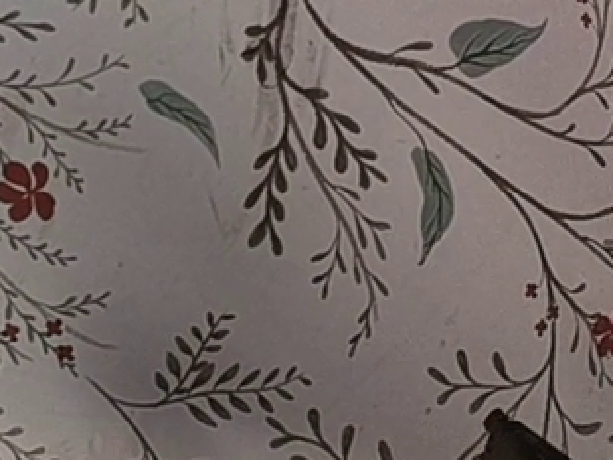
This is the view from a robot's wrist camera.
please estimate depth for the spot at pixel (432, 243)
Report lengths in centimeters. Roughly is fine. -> 17 centimeters.
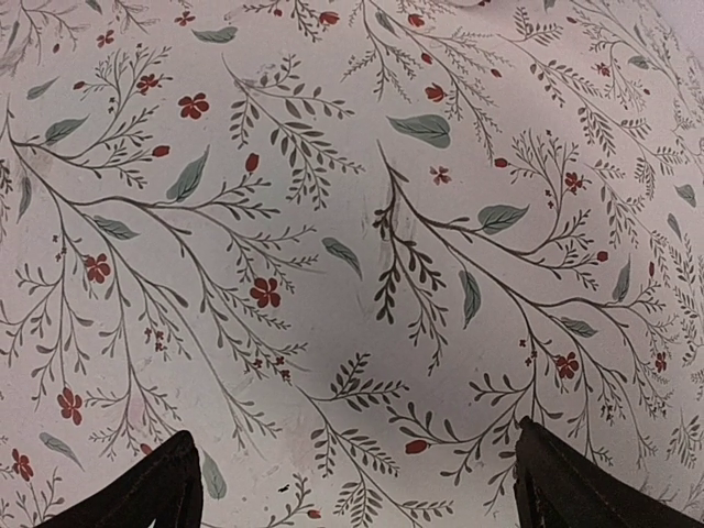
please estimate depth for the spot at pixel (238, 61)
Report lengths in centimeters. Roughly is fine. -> 18 centimeters.
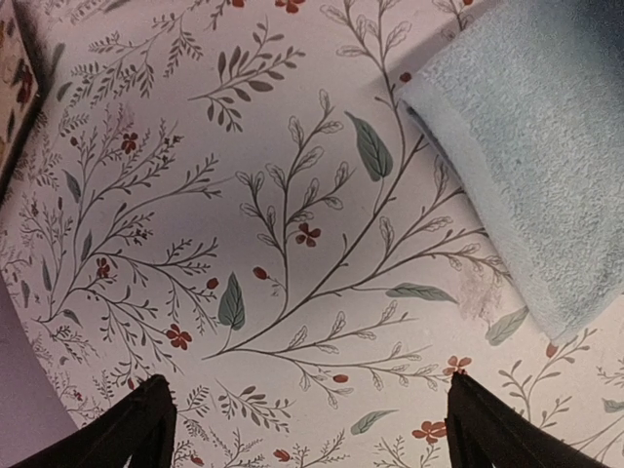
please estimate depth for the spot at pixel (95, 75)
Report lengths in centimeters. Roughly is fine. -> 19 centimeters.
